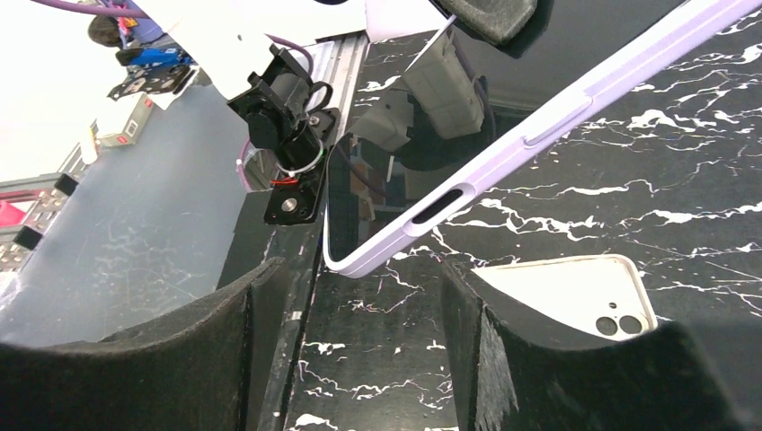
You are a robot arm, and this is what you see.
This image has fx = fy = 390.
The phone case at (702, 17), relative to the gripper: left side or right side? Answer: Right, that's it.
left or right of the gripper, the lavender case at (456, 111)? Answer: It's right for the lavender case at (456, 111).
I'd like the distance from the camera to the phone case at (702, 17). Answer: It's 3.0 inches away.
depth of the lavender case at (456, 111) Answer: Close to 4.7 inches.
